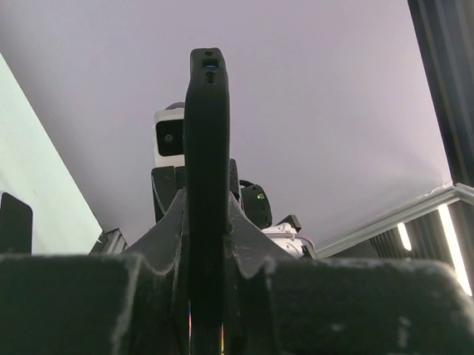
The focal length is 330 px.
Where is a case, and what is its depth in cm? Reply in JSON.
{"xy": [207, 122], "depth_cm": 8.9}
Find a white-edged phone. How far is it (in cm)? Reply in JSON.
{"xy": [9, 222], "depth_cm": 48.9}
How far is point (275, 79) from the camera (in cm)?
83.2
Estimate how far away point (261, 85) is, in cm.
83.4
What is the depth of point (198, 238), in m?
0.095
